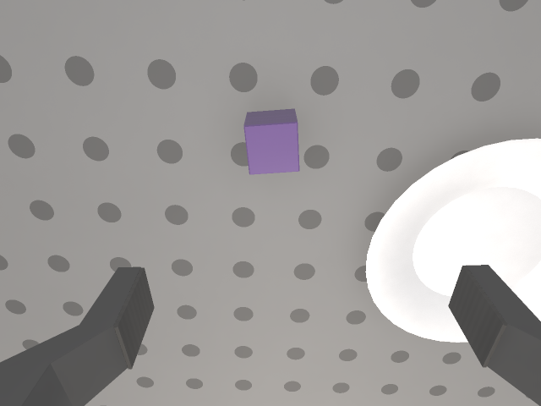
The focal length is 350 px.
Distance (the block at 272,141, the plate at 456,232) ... 171 millimeters
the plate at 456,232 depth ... 281 millimeters
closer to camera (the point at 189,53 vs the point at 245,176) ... The point at 189,53
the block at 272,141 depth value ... 216 millimeters
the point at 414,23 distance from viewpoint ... 214 millimeters
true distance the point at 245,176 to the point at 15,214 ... 186 millimeters
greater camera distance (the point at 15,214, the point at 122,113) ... The point at 15,214
